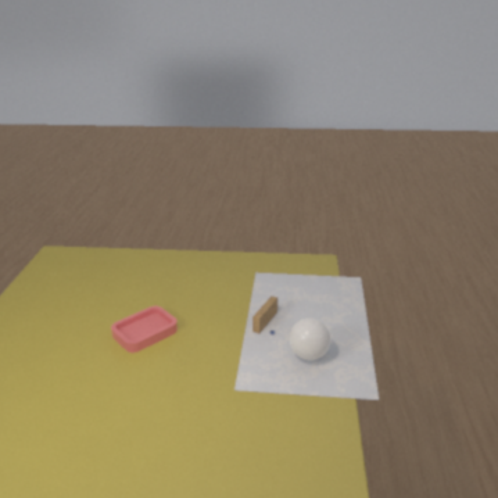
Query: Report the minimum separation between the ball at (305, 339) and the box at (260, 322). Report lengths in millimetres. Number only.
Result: 71
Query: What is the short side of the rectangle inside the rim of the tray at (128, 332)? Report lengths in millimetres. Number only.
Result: 66
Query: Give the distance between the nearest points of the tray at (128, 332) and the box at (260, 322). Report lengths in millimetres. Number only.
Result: 145
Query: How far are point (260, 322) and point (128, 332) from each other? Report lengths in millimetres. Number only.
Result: 249
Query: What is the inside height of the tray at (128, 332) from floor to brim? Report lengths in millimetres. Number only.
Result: 12
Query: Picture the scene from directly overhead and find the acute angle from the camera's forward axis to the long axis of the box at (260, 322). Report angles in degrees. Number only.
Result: 28
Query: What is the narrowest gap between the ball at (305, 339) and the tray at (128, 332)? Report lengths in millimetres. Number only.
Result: 221
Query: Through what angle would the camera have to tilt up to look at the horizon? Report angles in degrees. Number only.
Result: 28
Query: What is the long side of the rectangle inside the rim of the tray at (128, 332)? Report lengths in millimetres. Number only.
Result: 93
